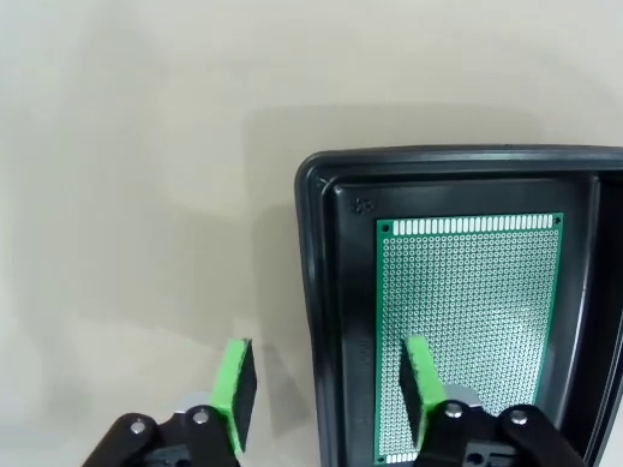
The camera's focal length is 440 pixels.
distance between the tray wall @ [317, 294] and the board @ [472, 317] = 7.6 cm
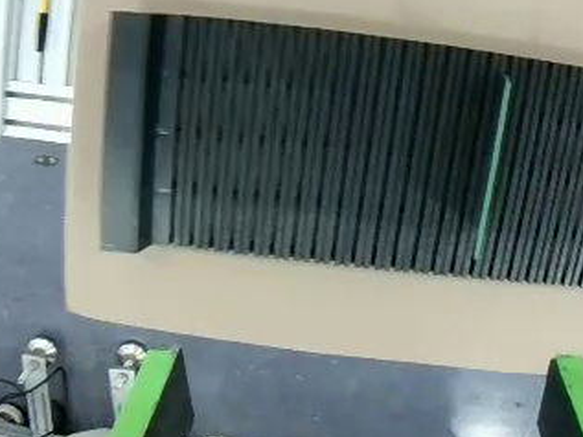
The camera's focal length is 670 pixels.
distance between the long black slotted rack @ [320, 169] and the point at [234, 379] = 121.1 cm
